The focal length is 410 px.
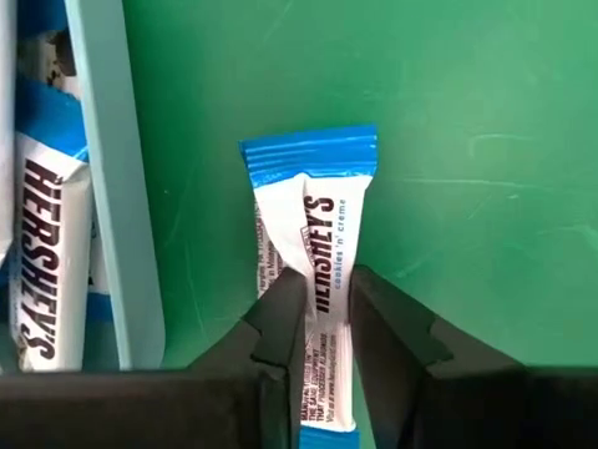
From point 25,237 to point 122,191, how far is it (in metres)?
0.023

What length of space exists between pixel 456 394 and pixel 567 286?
0.083 meters

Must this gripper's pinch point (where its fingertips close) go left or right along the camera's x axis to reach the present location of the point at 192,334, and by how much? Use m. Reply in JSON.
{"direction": "left", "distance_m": 0.039}

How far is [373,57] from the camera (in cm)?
10.6

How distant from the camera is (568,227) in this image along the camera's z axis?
112 mm

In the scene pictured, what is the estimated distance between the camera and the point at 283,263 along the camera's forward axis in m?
0.106

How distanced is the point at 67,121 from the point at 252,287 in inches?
2.58

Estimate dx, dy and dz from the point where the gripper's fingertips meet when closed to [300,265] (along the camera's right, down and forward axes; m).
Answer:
(-0.005, -0.008, -0.007)

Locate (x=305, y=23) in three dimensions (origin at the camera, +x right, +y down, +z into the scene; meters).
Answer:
(0.002, -0.052, 0.106)

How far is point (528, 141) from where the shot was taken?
0.108 meters

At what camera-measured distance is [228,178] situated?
115mm

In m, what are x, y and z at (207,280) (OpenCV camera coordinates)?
(-0.028, 0.017, 0.121)

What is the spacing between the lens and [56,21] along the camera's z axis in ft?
0.275

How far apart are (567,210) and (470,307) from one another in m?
0.036

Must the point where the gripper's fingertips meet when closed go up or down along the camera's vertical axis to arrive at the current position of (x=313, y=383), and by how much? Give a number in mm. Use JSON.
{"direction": "down", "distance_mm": 25}

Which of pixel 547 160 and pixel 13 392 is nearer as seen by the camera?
pixel 13 392

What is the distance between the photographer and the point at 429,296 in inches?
4.64

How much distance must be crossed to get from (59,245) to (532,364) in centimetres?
12.9

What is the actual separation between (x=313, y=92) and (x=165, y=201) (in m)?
0.052

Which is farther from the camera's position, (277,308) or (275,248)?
(275,248)

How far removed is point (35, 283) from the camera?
8.8 cm

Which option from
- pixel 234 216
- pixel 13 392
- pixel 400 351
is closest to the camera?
pixel 13 392

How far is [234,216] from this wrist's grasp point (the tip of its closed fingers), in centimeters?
3.3

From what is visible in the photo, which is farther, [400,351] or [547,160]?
[547,160]

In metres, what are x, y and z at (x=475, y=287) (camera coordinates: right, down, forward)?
(0.050, 0.018, 0.116)

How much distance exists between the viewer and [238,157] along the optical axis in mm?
113

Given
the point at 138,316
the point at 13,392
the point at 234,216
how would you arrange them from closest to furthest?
1. the point at 13,392
2. the point at 138,316
3. the point at 234,216
